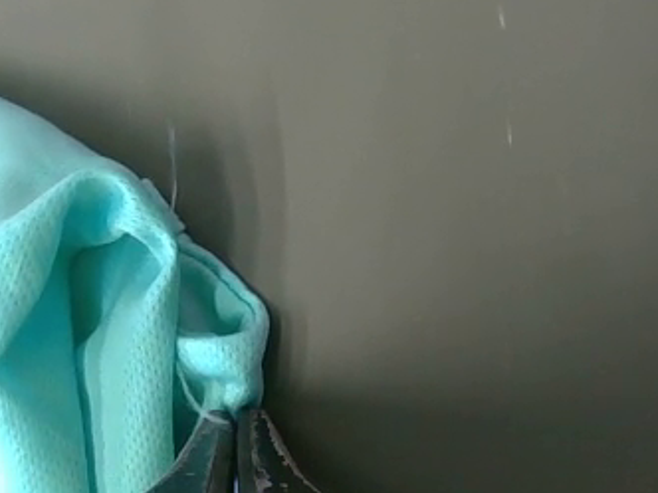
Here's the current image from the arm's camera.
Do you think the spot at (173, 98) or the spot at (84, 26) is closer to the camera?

The spot at (173, 98).

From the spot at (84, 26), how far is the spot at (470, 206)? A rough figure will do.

~117 mm.

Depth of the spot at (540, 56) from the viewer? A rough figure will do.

~100 mm.

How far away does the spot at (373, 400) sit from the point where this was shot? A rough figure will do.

~126 mm.

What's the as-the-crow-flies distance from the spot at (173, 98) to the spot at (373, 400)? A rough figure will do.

~76 mm.

